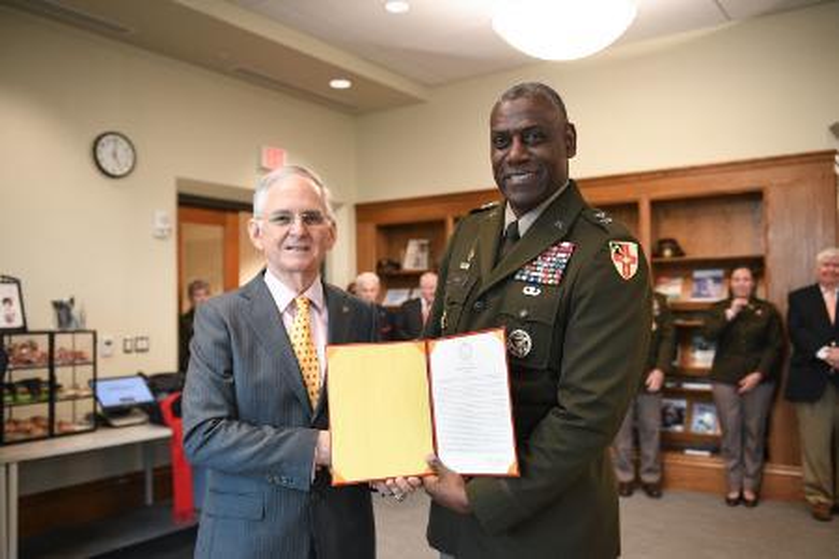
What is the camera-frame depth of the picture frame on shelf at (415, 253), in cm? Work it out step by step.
Edge pixels: (415, 238), (415, 271)
Actual span across the line of sight: about 32.3 cm
Apparent span = 271 - 238 = 33 px
Focal length: about 680 px
Distance from the camera = focal length * actual span / apparent span = 680 * 32.3 / 33 = 665.6 cm
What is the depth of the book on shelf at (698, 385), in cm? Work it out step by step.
Edge pixels: (680, 385), (711, 387)
Actual span across the line of sight: about 24.0 cm
Apparent span = sqrt((711 - 680)^2 + (387 - 385)^2) = 31 px
Distance from the camera = focal length * actual span / apparent span = 680 * 24.0 / 31 = 526.5 cm
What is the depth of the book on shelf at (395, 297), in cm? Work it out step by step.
Edge pixels: (383, 297), (410, 296)
Actual span across the line of sight: about 27.3 cm
Apparent span = sqrt((410 - 383)^2 + (297 - 296)^2) = 27 px
Distance from the camera = focal length * actual span / apparent span = 680 * 27.3 / 27 = 687.6 cm
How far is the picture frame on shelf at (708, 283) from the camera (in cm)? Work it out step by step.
Edge pixels: (690, 284), (726, 284)
Actual span across the line of sight: about 27.9 cm
Apparent span = 726 - 690 = 36 px
Distance from the camera = focal length * actual span / apparent span = 680 * 27.9 / 36 = 527.0 cm
